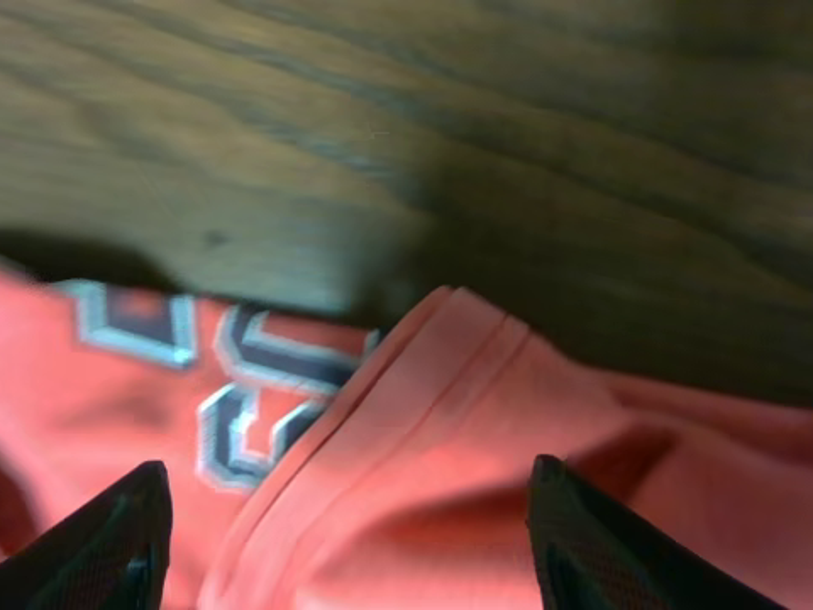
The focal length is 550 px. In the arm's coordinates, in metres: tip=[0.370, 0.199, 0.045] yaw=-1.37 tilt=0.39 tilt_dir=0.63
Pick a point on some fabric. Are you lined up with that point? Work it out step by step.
Fabric: pixel (2, 387)
Spot straight below the gripper: (374, 431)
Offset right in the image ~ -0.102 m
Offset up in the image ~ 0.007 m
Image right, in the arm's axes = (cos(yaw), sin(yaw)) = (cos(-1.37), sin(-1.37)) = (0.199, -0.980)
Image up, in the arm's axes = (-sin(yaw), cos(yaw)) = (0.980, 0.199)
Move = offset right * image right + offset up * image up = -0.102 * (0.199, -0.980) + 0.007 * (0.980, 0.199) = (-0.013, 0.101) m
New position = tip + move = (0.370, 0.199) + (-0.013, 0.101) = (0.357, 0.300) m
Length of the move = sqrt((-0.013)**2 + 0.101**2) = 0.102 m
Lined up (within 0.02 m)? 0.102 >= 0.02, so no
